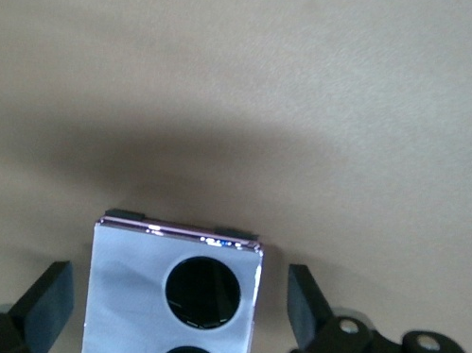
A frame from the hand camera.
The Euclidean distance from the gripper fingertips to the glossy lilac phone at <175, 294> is 1.2 centimeters.
